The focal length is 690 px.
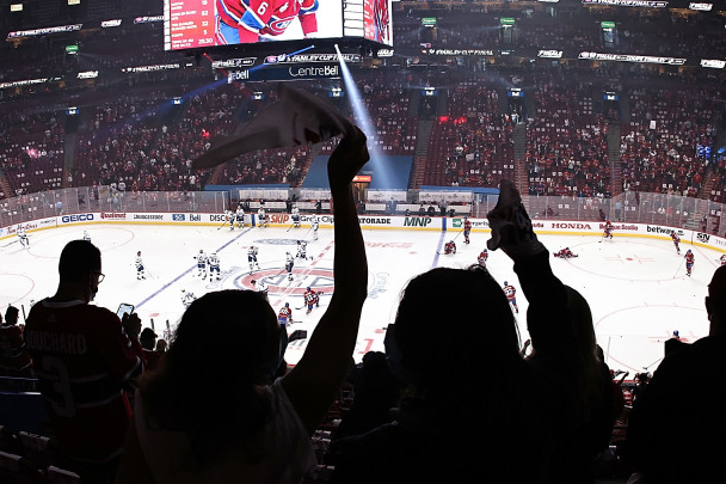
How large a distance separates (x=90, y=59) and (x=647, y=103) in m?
40.9

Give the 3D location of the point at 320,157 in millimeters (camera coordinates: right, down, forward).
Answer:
(-2562, -5063, 40849)

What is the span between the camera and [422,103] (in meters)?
46.4

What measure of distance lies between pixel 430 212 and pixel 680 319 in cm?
1644

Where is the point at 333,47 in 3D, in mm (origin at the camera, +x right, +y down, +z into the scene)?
(-1084, -7061, 24837)

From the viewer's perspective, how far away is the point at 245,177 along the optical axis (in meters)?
40.4

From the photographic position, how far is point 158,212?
36.8m

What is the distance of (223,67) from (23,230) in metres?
15.7

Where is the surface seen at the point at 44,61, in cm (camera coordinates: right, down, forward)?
(-2469, -1398, 5270)

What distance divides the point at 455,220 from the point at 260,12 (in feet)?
49.9

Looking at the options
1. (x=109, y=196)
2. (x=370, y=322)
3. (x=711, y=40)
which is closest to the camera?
(x=370, y=322)

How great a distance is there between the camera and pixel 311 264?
2745 centimetres

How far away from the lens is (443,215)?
115ft

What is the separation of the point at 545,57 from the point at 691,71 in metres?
9.40

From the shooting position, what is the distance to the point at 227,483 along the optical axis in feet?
5.56

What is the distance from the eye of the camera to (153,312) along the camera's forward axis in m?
21.8

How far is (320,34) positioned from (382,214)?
14.3m

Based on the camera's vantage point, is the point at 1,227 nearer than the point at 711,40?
Yes

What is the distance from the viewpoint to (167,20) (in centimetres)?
2545

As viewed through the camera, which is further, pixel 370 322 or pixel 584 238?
pixel 584 238

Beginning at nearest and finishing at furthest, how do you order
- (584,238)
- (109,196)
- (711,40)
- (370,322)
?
(370,322), (584,238), (109,196), (711,40)

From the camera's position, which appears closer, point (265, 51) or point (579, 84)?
point (265, 51)

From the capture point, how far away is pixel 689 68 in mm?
44595
